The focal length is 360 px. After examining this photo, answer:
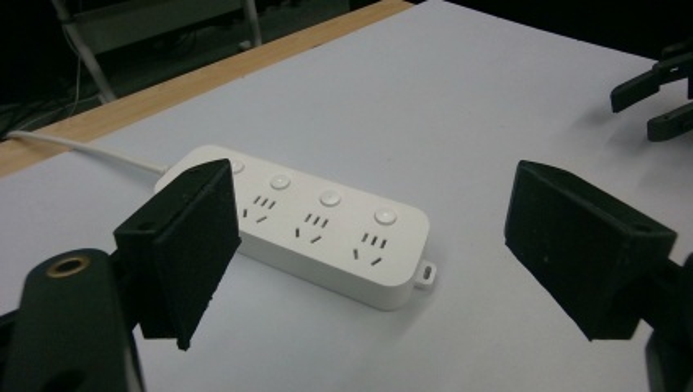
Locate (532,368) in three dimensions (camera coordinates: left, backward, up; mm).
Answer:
(-109, -206, -101)

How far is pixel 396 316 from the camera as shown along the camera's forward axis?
23.1cm

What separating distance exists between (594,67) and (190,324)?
545 mm

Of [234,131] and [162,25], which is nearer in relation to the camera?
[234,131]

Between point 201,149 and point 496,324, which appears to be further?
point 201,149

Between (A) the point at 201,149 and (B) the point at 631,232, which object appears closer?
(B) the point at 631,232

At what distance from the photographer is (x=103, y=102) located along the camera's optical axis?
170.5 centimetres

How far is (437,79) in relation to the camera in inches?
17.18

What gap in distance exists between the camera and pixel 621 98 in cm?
33.1

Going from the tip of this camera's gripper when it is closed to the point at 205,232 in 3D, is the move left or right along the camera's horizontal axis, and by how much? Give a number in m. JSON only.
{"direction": "left", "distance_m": 0.043}

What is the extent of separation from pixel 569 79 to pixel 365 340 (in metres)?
0.409

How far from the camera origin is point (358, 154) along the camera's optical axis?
0.341 m

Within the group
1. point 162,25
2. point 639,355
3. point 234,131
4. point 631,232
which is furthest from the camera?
point 162,25

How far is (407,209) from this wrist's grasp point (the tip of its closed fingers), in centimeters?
14.4

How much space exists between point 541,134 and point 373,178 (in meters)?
0.183

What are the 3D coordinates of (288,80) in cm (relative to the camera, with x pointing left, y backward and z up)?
(7.3, -44.3, 14.4)

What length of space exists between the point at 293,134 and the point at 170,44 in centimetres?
229.7

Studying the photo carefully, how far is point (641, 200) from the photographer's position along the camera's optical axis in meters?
0.294

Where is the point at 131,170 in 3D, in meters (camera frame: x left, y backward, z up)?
(0.202, -0.332, 0.024)

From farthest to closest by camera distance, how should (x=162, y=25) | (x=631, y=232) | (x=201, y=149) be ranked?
(x=162, y=25)
(x=201, y=149)
(x=631, y=232)

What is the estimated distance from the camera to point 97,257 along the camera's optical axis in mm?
67

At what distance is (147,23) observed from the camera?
1.511 metres

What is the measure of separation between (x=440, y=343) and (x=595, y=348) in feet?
0.306

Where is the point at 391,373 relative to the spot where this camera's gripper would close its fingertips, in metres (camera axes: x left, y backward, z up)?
(-0.016, -0.095, -0.102)

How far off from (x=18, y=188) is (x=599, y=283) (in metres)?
0.429

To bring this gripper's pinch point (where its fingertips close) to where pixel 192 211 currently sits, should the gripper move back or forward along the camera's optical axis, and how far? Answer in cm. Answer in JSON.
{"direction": "back", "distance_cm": 3.4}

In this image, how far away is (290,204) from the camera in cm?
25.6
